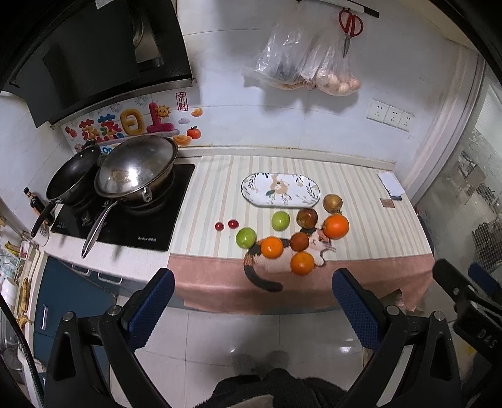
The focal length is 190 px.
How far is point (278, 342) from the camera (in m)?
0.995
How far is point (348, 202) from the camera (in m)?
0.664
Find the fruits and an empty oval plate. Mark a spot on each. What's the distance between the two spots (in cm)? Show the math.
Fruits: pixel (299, 242), depth ≈ 51.5 cm
Empty oval plate: pixel (280, 190), depth ≈ 67.9 cm
Difference across the image ≈ 16.4 cm
Depth difference = 67.9 − 51.5 = 16.4 cm
Total distance = √(difference across the image² + depth difference²) = √(16.4² + 16.4²) = 23.2 cm
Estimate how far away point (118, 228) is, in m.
0.560
